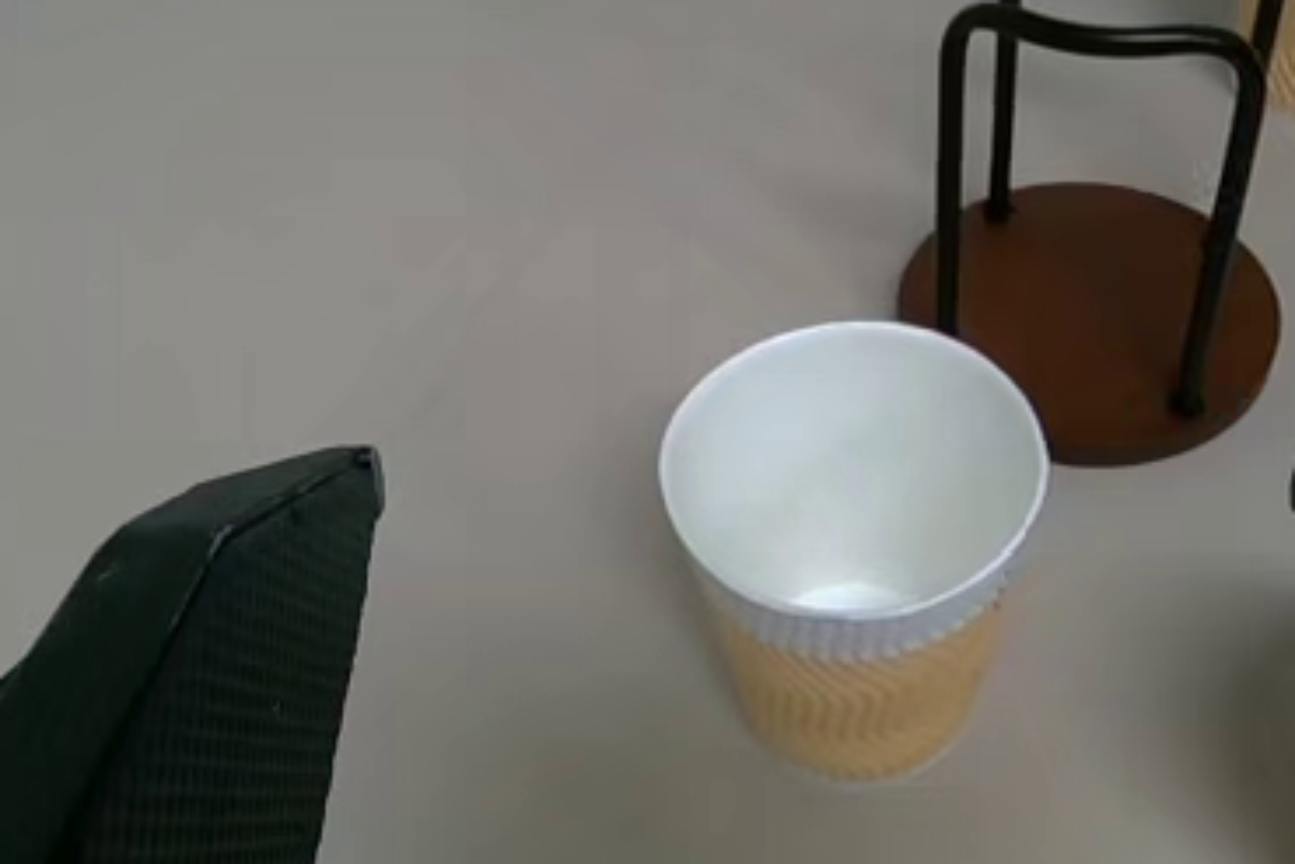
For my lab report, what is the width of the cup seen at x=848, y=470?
approx. 7 cm
